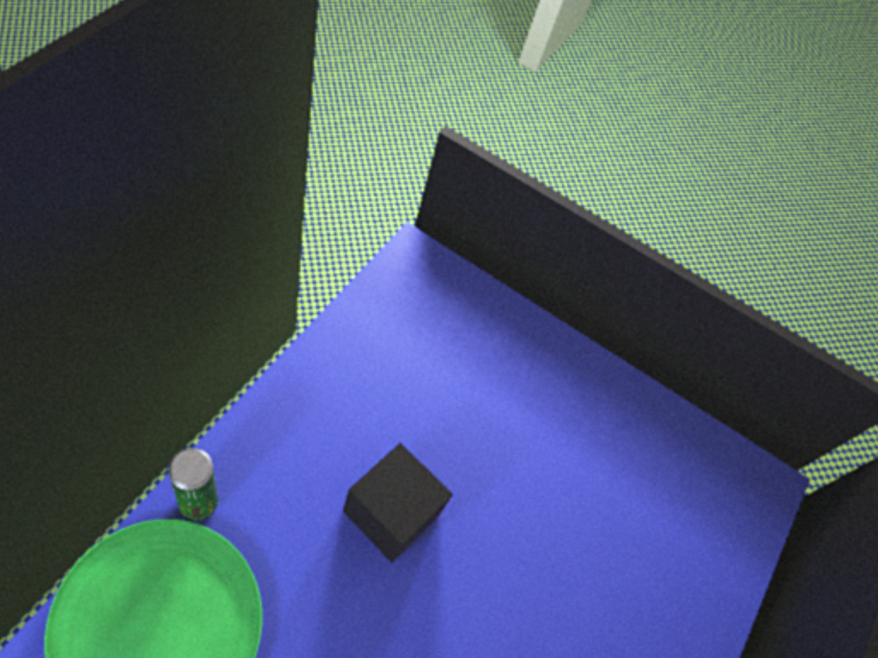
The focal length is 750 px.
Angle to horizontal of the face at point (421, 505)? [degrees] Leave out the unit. 0
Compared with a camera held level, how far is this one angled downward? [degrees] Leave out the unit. 57
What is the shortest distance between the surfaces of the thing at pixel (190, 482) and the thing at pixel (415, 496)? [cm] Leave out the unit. 17.0
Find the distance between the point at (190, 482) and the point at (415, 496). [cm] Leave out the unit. 28.5
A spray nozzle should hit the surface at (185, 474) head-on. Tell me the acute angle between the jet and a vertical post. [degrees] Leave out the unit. 1
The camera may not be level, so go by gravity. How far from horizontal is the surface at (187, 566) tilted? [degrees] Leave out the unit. 0
